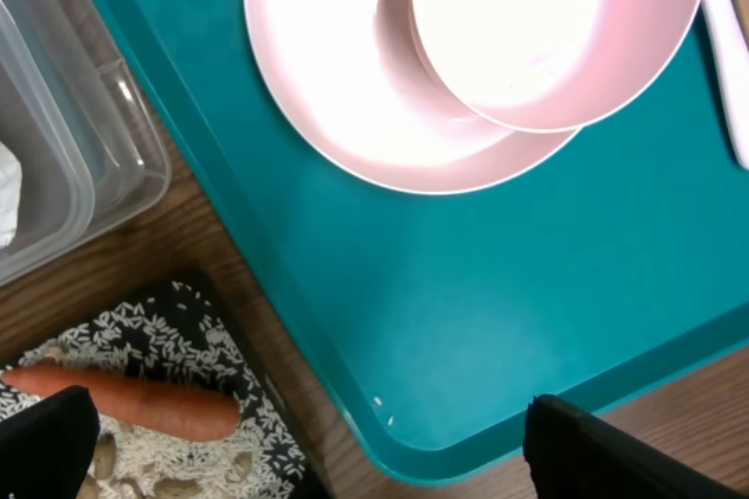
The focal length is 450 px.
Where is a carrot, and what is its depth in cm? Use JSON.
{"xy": [192, 414], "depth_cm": 24.5}
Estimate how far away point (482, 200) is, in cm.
24.9
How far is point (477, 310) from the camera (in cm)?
26.5
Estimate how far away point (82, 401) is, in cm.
9.1
